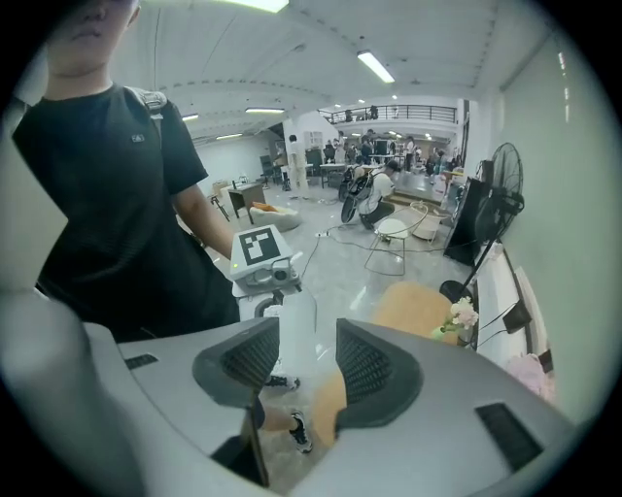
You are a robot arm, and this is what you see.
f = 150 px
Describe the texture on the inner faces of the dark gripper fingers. The inner faces are covered in a grid-like, ridged texture.
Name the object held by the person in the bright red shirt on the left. The person on the left is wearing a black shirt, not a red one, and is holding a white device with a black-and-white square marker.
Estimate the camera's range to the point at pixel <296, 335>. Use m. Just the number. 0.17
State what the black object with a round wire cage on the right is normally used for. Blowing air to cool people
